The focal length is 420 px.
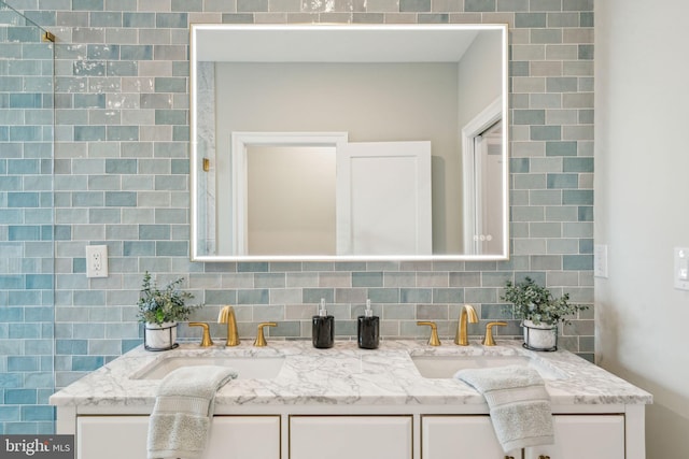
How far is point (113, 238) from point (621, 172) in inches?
77.3

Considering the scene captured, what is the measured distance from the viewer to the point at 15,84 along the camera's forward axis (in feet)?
5.49

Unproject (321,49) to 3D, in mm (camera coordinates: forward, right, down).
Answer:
(1722, -94, -732)

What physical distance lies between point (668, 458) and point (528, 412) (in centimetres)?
59

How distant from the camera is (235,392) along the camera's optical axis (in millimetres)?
1166

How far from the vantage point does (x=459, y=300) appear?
1.71 m

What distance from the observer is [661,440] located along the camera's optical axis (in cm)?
132

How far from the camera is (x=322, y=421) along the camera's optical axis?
3.83 feet

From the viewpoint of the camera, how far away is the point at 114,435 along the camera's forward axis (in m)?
1.17

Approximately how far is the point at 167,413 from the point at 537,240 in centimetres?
145

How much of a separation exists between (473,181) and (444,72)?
460 mm

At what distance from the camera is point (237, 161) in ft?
5.68

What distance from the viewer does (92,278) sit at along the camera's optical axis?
172cm

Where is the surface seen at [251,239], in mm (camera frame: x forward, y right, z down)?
(1729, -381, 40)

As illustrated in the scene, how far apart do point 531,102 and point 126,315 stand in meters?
1.85

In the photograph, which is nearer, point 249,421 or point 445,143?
point 249,421

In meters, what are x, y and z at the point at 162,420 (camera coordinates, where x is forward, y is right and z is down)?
(1.11, -0.48, 0.50)

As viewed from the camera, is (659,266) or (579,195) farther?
(579,195)

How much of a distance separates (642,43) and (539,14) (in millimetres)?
441

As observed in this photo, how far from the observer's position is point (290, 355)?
5.04 ft
